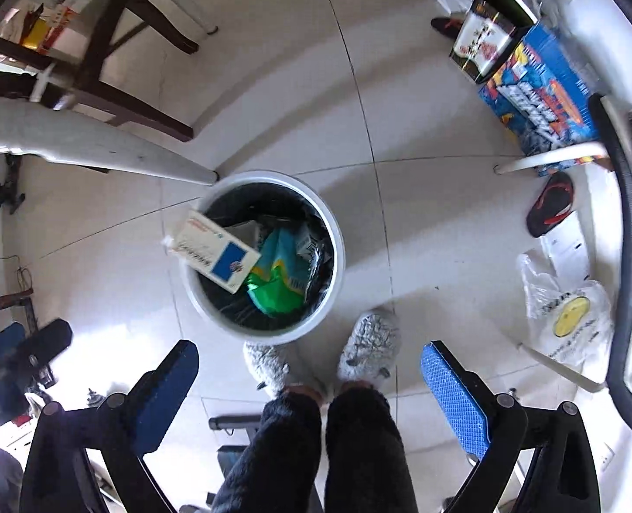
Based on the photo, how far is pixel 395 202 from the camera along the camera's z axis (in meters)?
0.579

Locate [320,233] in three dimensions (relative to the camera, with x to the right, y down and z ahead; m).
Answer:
(0.007, -0.034, 0.406)

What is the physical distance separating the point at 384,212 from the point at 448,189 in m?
0.166

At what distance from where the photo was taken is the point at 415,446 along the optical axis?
0.612 meters

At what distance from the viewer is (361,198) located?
0.590 meters

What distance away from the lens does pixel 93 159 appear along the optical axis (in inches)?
10.34

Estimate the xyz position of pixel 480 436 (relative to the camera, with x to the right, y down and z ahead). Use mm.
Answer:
(55, 58, 62)

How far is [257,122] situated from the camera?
0.613m

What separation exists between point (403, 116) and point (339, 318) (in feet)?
1.660

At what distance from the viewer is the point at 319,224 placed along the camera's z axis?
0.413 meters

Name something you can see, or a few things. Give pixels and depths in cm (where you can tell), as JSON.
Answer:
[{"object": "dark shoe", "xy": [549, 205]}, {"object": "plastic bag", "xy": [569, 319]}, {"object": "round white trash bin", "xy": [338, 249], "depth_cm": 34.3}]

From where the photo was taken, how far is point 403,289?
59.0cm

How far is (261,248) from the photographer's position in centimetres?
40.3

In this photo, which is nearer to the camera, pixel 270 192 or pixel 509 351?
pixel 270 192

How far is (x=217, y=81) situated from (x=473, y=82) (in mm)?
707

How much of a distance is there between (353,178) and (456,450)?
85.5cm

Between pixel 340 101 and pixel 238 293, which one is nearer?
pixel 238 293

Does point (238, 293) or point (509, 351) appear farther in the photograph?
point (509, 351)
